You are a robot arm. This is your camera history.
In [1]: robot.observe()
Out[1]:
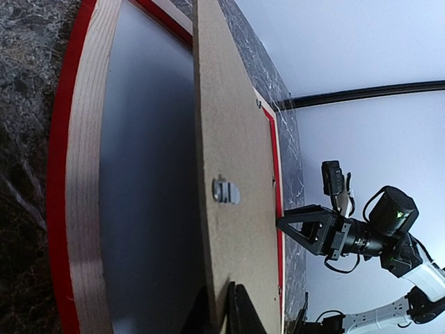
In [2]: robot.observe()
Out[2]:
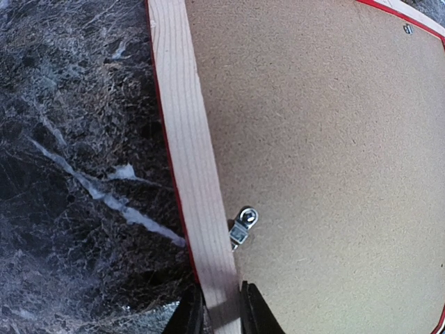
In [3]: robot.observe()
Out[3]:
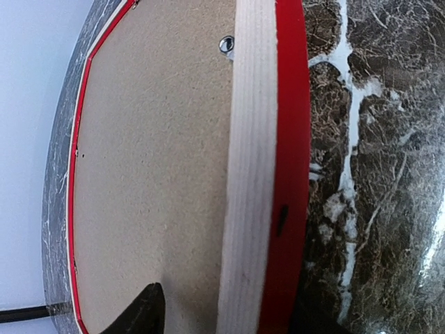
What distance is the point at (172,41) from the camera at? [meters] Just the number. 0.132
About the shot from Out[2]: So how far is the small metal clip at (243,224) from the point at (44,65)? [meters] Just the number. 0.117
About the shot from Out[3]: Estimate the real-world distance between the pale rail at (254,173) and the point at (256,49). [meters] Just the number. 0.039
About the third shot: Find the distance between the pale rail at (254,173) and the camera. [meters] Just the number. 0.066
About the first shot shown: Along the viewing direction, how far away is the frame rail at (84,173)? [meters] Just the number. 0.091
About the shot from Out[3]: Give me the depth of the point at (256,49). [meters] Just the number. 0.068
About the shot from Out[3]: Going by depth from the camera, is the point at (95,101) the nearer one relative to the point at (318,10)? No
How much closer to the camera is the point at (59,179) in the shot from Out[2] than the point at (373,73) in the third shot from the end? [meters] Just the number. 0.538
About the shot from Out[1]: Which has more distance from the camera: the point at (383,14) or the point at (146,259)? point at (383,14)
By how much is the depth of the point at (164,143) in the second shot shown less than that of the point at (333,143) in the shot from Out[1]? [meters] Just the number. 0.702
